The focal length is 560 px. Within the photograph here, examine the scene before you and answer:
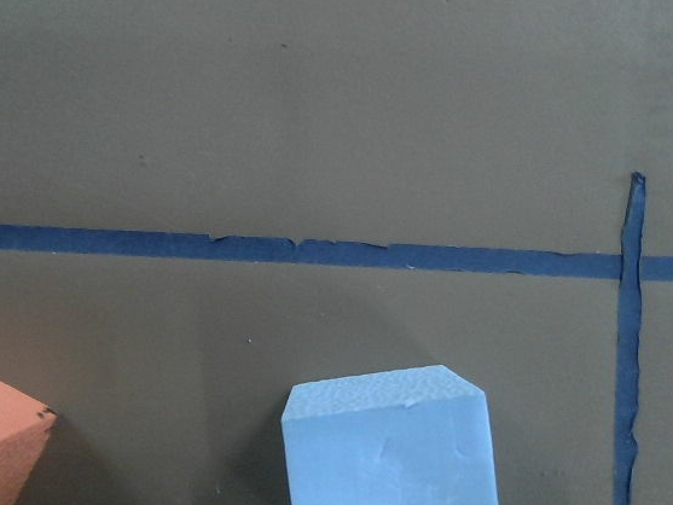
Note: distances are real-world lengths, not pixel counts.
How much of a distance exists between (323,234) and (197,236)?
0.161 ft

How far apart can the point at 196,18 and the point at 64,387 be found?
0.500 ft

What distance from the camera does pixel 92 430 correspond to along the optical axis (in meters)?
0.217

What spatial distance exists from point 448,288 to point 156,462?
5.18 inches

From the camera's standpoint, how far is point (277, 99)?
22.3 centimetres

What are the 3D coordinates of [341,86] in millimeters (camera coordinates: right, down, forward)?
(2, -66, 223)

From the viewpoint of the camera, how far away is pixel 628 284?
0.725ft

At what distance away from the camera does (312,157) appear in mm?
222

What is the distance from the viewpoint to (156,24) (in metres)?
0.224

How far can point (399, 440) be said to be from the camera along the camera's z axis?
0.155 metres

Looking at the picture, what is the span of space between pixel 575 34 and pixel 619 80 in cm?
2.5

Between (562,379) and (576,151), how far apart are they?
0.299 ft

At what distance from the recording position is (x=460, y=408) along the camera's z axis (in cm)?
15.6

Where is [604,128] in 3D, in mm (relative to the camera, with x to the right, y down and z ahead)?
(108, -50, 223)

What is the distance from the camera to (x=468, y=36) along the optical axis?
0.225 metres

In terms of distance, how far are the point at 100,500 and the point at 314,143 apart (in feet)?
0.527

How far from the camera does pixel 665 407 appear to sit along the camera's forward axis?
0.721 ft

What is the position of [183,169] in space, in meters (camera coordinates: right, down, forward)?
(-0.060, -0.032, 0.222)
